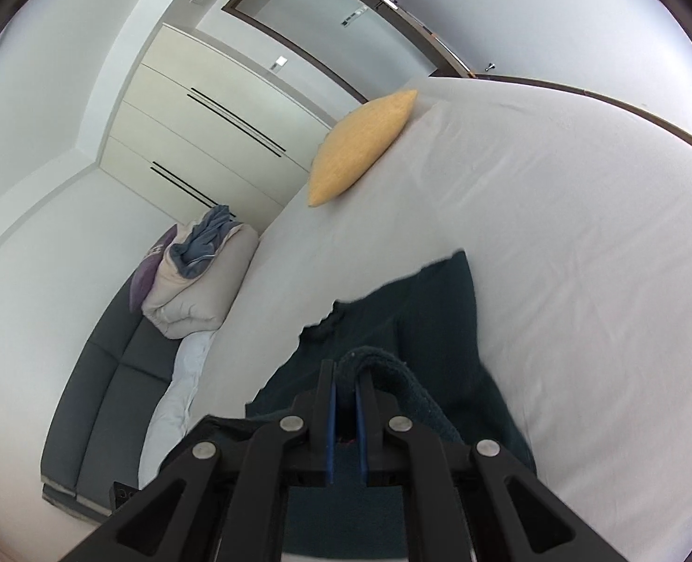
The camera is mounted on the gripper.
Query: Find the yellow cushion. Give the pixel, then the depth in cm. Don't guess: give "absent" if it isn't shown.
Result: (361, 143), 71.1 centimeters
Query: Tell me if the spot at (300, 129) is farther away than the spot at (226, 472). Return a boolean.
Result: True
Query: Guess how far the spot at (381, 307) is from the lens. [cm]
Result: 37.7
